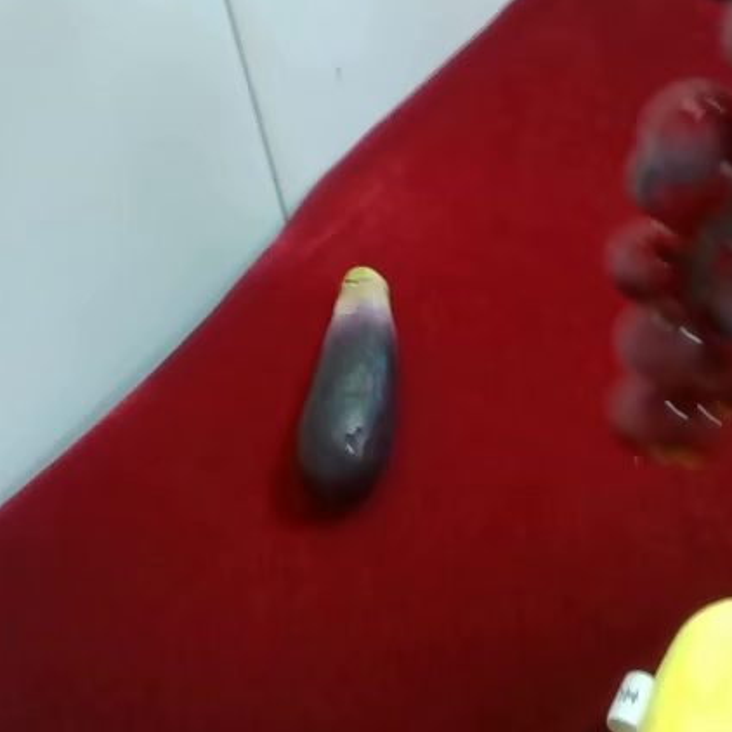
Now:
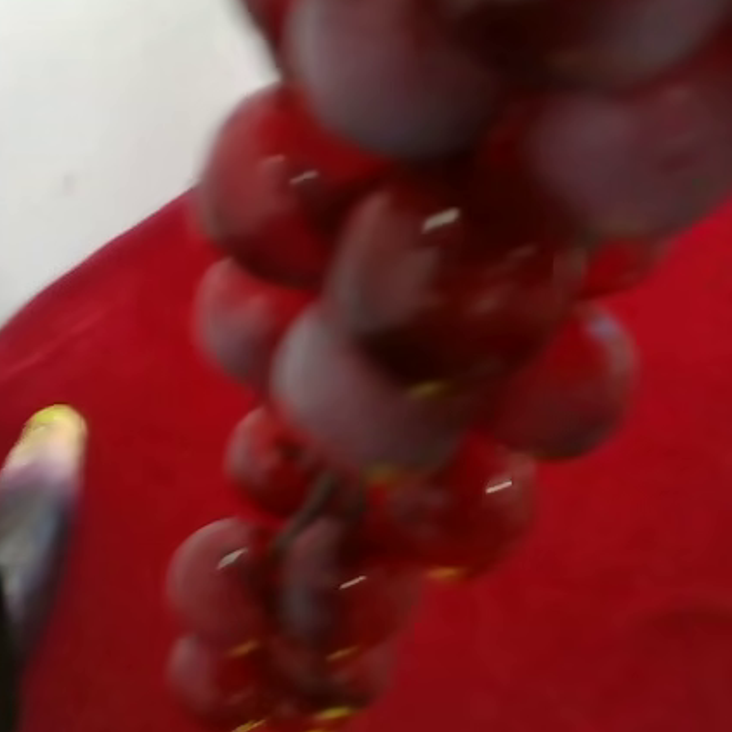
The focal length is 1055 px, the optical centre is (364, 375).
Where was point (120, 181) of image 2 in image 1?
[379, 64]
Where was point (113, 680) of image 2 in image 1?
[457, 484]
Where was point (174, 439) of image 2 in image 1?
[468, 286]
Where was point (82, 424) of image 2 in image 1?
[383, 280]
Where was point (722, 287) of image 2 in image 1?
out of view
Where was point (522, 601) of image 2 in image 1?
out of view
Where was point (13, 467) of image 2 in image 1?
[340, 316]
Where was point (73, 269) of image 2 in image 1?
[347, 153]
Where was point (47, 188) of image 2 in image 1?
[321, 76]
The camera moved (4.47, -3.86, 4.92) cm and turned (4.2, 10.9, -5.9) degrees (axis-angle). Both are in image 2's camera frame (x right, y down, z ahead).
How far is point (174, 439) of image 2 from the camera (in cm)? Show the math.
Match in image 1: (468, 286)
Lens distortion: small
Without the rotation = (468, 286) rotated by (-4.2, -10.9, 5.9) degrees = (272, 364)
Shift in x = 272 - 174 = 98 px
Pixels from centre = 272 - 364 = -92 px
Depth = (focal length · move right - pixels from centre · move ahead) / shift = (1055 · 4.47 - (-92) · 4.92) / 98 = (4715.85 - (-452.64)) / 98 = 5168.49 / 98 = 52.7 cm
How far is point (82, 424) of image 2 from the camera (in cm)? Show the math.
Match in image 1: (383, 280)
Lens distortion: small
Without the rotation = (383, 280) rotated by (-4.2, -10.9, 5.9) degrees = (187, 349)
Shift in x = 187 - 82 = 105 px
Pixels from centre = 187 - 364 = -177 px
Depth = (focal length · move right - pixels from centre · move ahead) / shift = (1055 · 4.47 - (-177) · 4.92) / 105 = (4715.85 - (-870.84)) / 105 = 5586.69 / 105 = 53.2 cm
